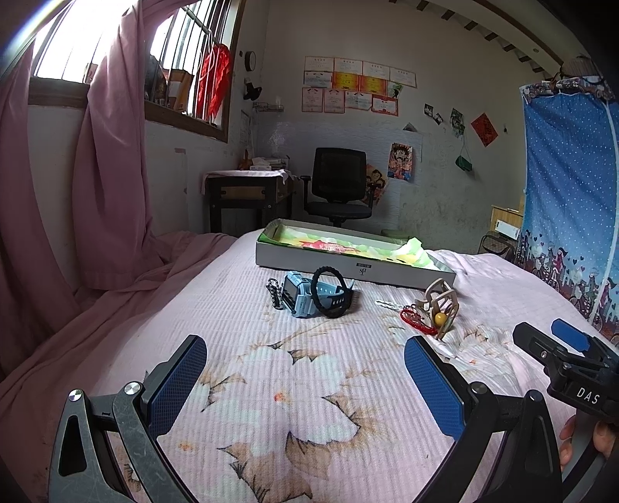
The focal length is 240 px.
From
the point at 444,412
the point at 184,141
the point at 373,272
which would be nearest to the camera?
the point at 444,412

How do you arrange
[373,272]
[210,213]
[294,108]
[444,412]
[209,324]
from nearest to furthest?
[444,412] < [209,324] < [373,272] < [210,213] < [294,108]

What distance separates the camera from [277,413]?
136 mm

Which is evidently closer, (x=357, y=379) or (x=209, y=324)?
(x=357, y=379)

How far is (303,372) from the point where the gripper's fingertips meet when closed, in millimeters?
58

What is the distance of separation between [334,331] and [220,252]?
2.249ft

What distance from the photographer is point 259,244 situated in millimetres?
351

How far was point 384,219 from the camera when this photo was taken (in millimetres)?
2280

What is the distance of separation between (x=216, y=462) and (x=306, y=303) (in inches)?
6.81

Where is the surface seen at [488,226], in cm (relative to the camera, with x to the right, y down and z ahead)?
(218.9, -51.5, 220.0)

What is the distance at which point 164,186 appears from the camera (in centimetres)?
77.3

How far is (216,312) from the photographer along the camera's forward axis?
0.806 feet

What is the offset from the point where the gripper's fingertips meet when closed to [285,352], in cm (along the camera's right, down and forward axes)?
(-1.6, 3.3, 5.8)

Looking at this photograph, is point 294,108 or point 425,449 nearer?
point 425,449

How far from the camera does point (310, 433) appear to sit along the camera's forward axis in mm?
123

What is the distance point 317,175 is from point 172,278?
1.646 meters

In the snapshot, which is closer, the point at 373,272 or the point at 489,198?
the point at 373,272

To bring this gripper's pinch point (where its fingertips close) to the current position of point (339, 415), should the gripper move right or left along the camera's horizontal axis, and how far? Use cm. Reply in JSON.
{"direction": "right", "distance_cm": 2.3}

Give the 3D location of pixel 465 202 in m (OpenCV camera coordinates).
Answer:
(1.786, -0.750, 2.137)

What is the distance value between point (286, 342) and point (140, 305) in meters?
0.461

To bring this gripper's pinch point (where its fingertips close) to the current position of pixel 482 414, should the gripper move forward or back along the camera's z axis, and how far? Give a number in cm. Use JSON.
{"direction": "back", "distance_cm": 8.2}

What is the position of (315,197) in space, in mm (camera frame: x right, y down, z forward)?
(89, -648, 2082)

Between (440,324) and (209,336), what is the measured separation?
0.276m

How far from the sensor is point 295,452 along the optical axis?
0.366 feet

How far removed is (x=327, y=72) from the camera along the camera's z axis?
1.750 meters

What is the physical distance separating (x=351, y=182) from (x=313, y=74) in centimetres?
122.8

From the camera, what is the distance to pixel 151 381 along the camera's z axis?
0.067 metres
